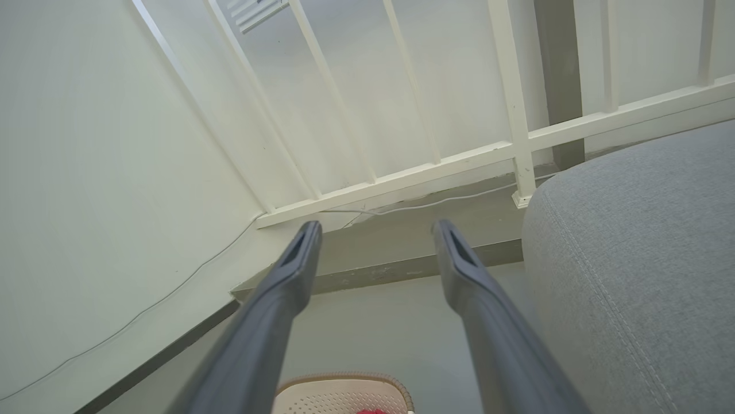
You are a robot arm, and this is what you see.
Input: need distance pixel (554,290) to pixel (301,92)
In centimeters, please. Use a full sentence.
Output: Taking depth into account, pixel (554,290) and pixel (301,92) are 92.5 cm apart.
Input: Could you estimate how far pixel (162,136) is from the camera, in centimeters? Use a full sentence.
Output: The camera is separated from pixel (162,136) by 78.8 cm.
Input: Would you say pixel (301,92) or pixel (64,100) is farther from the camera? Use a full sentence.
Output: In this photo, of pixel (301,92) and pixel (64,100), the more distant one is pixel (301,92).
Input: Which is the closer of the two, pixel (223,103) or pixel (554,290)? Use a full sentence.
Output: Weighing pixel (223,103) against pixel (554,290) for camera distance, the nearer is pixel (554,290).
